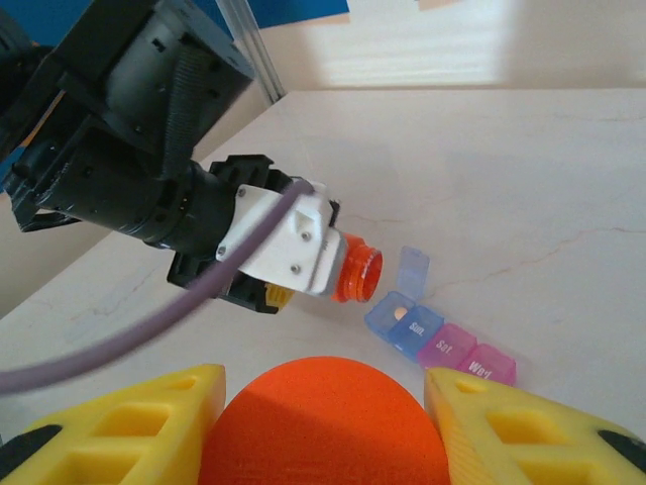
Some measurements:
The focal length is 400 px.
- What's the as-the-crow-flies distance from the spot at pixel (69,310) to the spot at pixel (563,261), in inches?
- Close to 23.2 inches.
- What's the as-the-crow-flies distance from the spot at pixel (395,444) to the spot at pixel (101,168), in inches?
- Close to 7.3 inches.
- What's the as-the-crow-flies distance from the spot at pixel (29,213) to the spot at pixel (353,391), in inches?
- Close to 7.8 inches.
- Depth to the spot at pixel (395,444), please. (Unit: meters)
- It's 0.076 meters away.
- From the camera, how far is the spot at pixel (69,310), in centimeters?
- About 53.8 centimeters from the camera.
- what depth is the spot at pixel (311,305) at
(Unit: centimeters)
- Looks like 38.7 centimeters.
